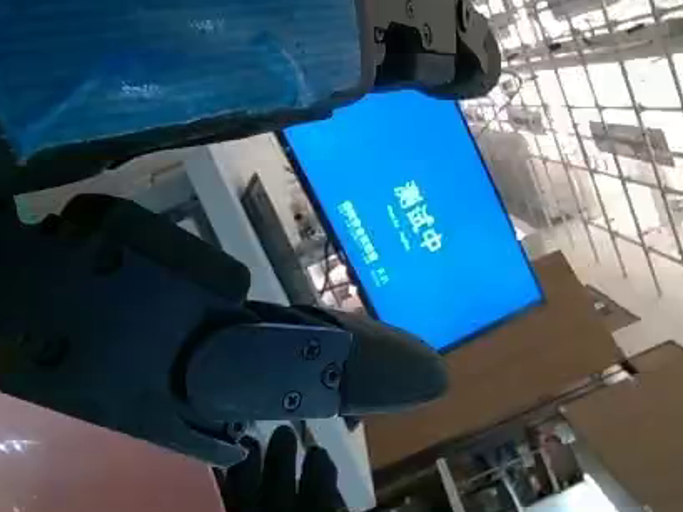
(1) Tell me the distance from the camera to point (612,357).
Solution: 3.73 m or so.
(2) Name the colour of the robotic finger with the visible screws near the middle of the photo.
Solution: Black or dark grey
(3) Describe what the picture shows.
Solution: A tilted indoor view shows dark robotic fingers in front of a lit blue screen with white Chinese text, with brown panels and a bright grid of windows around it.
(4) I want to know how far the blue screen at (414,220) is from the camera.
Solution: Depth: 1.28 m.
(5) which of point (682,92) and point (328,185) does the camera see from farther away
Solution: My answer is point (682,92).
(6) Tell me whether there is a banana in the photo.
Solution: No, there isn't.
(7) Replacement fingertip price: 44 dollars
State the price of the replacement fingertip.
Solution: The replacement fingertip costs 44 dollars.
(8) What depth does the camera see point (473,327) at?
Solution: Approximately 1.33 m.
